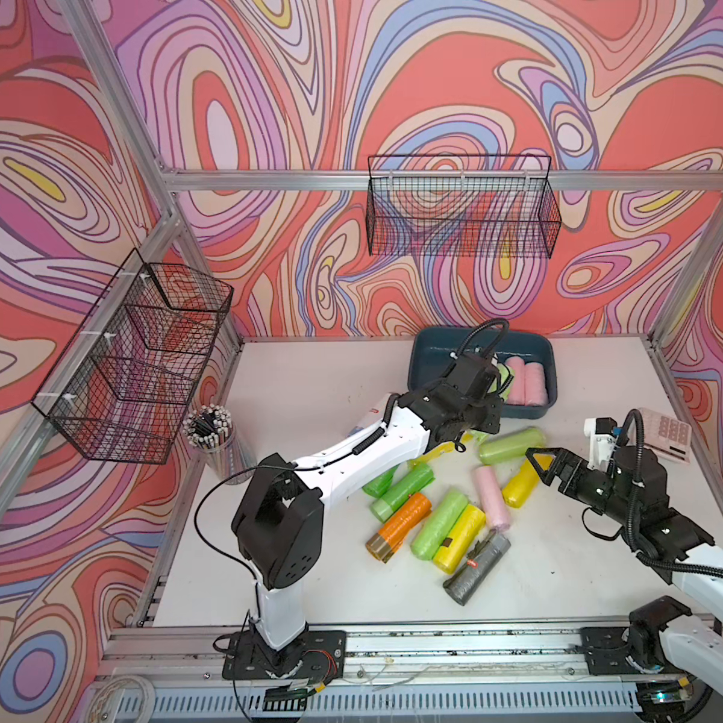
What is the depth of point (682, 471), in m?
0.957
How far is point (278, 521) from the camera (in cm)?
49.9
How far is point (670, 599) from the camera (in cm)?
68.5
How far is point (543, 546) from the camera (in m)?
0.869
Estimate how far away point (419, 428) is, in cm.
57.6
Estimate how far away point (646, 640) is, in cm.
65.4
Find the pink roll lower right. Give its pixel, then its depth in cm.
(535, 390), 106.6 cm
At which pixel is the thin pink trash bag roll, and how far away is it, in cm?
(489, 487), 90.5 cm
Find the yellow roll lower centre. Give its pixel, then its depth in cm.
(450, 558), 82.2 cm
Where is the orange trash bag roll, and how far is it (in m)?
(416, 508), 0.877 m
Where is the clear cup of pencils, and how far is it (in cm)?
(209, 426), 86.9 cm
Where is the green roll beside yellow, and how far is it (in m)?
(447, 512), 0.868 m
